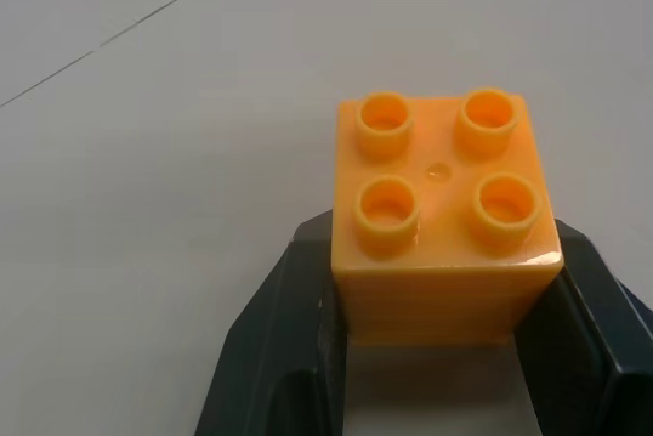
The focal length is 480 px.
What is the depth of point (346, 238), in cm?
6.9
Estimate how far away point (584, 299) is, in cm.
6.4
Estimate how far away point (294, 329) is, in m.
0.06
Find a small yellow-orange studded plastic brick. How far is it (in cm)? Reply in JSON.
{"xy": [446, 244], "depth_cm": 6.8}
